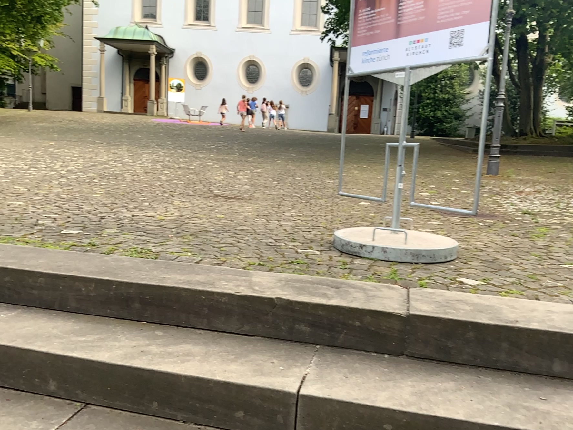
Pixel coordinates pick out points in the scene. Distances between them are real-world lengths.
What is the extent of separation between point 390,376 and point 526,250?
6.01 ft

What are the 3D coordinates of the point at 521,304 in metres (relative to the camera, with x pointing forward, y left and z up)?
(1.69, -0.77, -0.29)

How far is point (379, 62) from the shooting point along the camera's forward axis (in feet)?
8.89

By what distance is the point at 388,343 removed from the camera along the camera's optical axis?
1.66m

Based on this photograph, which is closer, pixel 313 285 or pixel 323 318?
pixel 323 318

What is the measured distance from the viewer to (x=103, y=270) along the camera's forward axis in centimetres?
196

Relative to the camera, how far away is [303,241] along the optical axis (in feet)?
9.72

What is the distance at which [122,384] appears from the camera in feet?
5.05

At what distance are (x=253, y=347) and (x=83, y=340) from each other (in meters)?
0.55

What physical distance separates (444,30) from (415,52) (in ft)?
0.54

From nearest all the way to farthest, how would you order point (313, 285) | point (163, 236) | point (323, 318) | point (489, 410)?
1. point (489, 410)
2. point (323, 318)
3. point (313, 285)
4. point (163, 236)

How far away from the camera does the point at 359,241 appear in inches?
101

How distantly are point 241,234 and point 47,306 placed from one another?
1344 millimetres

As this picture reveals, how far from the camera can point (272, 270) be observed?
221 cm

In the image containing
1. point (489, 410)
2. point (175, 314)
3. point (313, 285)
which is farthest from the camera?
point (313, 285)

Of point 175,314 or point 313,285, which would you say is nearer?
point 175,314

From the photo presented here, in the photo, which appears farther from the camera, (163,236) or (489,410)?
(163,236)

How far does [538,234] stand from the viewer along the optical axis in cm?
357

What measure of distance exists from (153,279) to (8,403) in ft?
1.94

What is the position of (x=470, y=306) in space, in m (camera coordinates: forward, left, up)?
(1.69, -0.60, -0.30)

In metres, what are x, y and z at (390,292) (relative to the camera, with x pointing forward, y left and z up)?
(1.85, -0.37, -0.28)

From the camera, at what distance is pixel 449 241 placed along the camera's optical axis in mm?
2638

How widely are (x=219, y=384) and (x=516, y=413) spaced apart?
794mm
